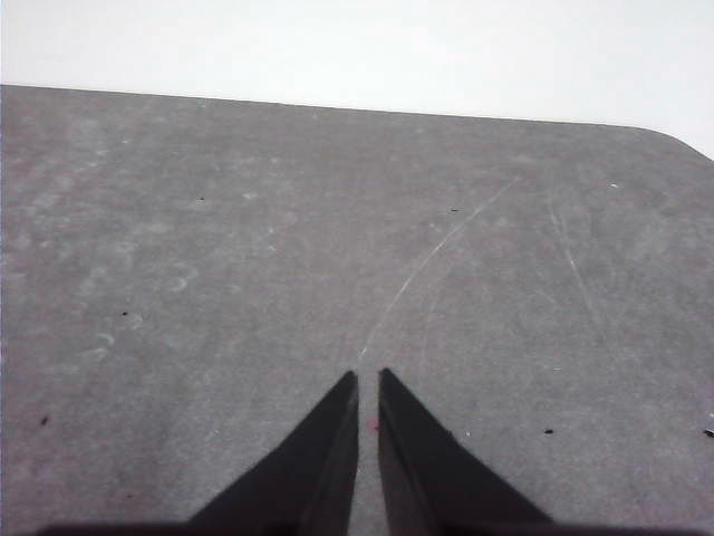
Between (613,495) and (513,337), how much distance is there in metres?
0.110

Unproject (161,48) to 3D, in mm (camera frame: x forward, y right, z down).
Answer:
(635, -257, -274)

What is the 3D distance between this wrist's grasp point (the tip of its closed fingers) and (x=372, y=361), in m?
0.176

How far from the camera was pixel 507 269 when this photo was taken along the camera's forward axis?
1.295 ft

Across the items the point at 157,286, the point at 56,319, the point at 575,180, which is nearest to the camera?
the point at 56,319

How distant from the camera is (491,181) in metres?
0.538

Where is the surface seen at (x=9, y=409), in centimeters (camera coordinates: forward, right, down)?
(24.4, -17.3, 6.9)

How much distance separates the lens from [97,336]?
0.955 ft

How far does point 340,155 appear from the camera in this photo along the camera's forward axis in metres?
0.558

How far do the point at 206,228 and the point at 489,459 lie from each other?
10.73 inches

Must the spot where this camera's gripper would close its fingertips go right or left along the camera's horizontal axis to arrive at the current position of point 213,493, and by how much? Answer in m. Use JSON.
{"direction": "left", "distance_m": 0.067}

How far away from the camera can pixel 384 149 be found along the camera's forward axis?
0.589 m

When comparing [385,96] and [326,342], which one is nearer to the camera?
[326,342]

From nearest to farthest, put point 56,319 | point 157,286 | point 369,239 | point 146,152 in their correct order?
point 56,319, point 157,286, point 369,239, point 146,152

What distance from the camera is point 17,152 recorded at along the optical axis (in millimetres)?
480

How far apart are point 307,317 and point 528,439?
0.485 feet

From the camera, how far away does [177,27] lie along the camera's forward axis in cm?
62.2

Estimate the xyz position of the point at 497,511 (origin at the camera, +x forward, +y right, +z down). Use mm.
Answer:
(68, 18, 33)

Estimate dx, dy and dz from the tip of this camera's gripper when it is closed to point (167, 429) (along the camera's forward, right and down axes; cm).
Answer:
(12.1, -9.7, 4.9)

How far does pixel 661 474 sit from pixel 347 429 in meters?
0.228

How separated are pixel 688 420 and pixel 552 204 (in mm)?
265

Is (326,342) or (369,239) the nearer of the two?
(326,342)

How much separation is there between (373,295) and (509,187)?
255 millimetres

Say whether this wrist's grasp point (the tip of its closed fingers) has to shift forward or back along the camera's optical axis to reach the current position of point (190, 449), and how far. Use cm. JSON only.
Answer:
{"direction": "forward", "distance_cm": 11.4}

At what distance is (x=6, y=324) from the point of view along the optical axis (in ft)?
0.955

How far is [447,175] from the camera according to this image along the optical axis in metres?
0.539
